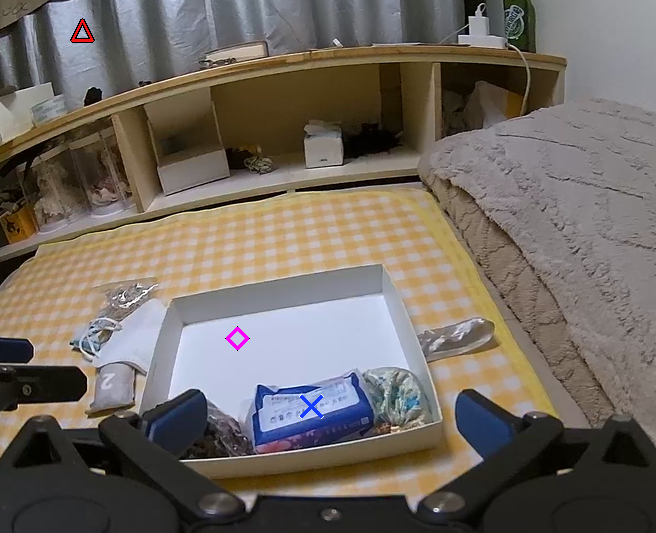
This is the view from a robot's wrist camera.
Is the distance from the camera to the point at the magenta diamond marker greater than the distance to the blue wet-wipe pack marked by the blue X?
yep
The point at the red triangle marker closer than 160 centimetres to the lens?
yep
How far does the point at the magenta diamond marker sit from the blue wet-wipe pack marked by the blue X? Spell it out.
twenty-one centimetres
